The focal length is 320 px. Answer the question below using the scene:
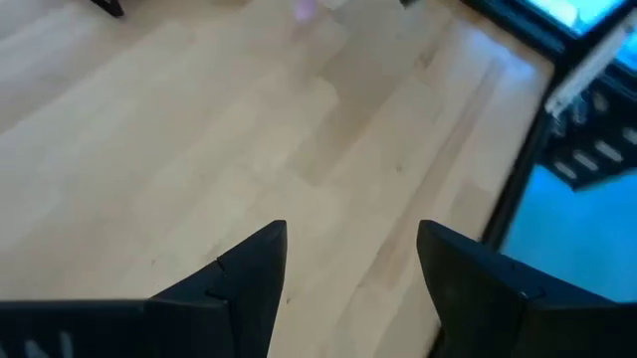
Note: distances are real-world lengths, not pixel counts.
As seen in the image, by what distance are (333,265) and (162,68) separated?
0.303 meters

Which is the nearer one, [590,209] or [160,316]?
[160,316]

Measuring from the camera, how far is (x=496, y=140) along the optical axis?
446 mm

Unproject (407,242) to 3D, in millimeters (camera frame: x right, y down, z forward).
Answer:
(97, 68, 363)

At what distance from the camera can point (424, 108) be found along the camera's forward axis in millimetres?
439

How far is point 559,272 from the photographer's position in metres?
1.371

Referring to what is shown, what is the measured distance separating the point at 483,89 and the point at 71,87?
0.532 metres

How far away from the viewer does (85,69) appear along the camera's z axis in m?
0.359

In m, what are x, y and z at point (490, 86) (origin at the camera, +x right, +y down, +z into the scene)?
(0.255, -0.145, 0.482)

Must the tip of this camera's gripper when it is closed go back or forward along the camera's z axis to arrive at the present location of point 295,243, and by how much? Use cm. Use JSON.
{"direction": "forward", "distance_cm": 22.7}

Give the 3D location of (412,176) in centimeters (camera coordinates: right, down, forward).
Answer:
(11.2, -0.7, 39.6)

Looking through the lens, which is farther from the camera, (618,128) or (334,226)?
(618,128)

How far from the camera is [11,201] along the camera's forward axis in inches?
11.68

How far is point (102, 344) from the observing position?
0.036 metres

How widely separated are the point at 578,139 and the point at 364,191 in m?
0.479

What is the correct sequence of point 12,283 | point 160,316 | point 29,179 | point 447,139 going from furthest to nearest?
point 447,139 → point 29,179 → point 12,283 → point 160,316

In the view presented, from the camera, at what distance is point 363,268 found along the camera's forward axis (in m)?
0.342

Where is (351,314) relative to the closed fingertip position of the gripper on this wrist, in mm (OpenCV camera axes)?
(20, 114, 213)

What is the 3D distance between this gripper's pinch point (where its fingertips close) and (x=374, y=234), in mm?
257

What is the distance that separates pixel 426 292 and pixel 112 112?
39.3 cm

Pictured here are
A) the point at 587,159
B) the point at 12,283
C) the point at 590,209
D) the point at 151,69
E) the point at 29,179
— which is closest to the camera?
the point at 12,283

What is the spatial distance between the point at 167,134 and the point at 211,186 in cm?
7.8

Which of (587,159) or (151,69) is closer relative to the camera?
(151,69)

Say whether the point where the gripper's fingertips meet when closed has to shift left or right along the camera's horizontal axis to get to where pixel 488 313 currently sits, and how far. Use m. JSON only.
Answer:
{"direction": "right", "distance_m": 0.025}

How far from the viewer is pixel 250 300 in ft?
0.246

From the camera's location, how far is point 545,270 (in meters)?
1.359

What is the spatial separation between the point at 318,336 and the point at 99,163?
0.919 ft
